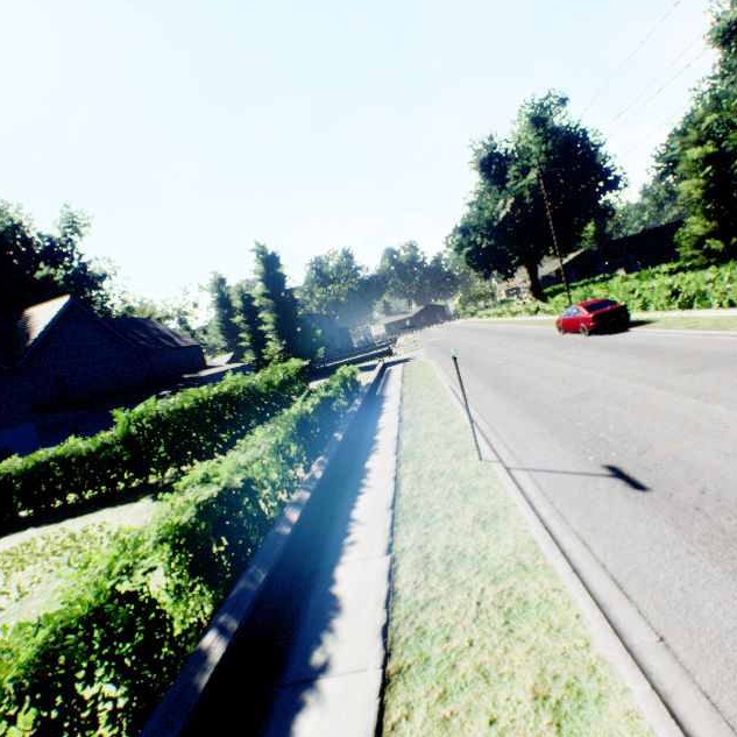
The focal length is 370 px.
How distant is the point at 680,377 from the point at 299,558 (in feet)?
32.9

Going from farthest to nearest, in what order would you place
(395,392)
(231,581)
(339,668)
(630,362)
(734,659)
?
(395,392) > (630,362) > (231,581) > (339,668) > (734,659)

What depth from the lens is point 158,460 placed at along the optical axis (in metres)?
13.0

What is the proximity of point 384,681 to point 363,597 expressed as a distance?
118 centimetres

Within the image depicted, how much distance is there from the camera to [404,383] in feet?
64.8

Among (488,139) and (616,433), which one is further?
(488,139)

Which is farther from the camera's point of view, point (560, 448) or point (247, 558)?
point (560, 448)

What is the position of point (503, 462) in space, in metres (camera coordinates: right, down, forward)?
(2.71, 1.89, 7.49)

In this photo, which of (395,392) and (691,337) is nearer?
(691,337)

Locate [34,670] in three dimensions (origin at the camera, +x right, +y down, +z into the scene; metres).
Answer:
(-2.33, 2.10, 2.59)

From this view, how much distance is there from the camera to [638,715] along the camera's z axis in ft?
8.71

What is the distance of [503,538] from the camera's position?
16.3 feet

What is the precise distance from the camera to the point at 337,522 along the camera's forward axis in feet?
22.0

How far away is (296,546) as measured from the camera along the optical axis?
5.52m

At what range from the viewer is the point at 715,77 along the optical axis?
41.8m

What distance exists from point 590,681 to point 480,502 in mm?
3083

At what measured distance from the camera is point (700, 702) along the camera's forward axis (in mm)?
2731

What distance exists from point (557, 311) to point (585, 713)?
113ft

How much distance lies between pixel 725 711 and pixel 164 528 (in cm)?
500

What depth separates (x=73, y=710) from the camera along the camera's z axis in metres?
2.79

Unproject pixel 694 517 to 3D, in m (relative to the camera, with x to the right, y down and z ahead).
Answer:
(3.96, 1.81, 4.55)

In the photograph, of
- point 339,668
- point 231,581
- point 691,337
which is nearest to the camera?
point 339,668

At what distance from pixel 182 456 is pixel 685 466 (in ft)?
44.6
